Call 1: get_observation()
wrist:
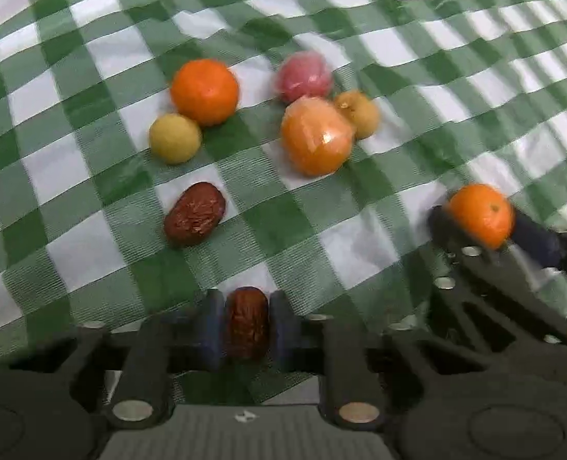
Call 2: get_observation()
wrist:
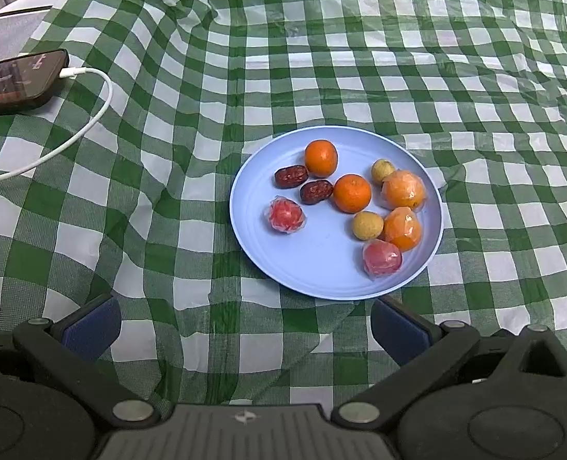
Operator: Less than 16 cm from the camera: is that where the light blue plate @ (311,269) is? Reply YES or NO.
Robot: NO.
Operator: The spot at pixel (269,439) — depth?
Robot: 5.5 cm.
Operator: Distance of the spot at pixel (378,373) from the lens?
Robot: 28.0 cm.
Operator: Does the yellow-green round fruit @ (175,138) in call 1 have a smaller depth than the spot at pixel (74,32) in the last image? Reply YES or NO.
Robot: YES.
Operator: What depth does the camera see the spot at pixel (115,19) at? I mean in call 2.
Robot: 35.3 cm.
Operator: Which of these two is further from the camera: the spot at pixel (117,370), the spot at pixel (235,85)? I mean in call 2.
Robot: The spot at pixel (235,85).
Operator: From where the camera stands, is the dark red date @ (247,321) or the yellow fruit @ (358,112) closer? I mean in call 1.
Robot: The dark red date.
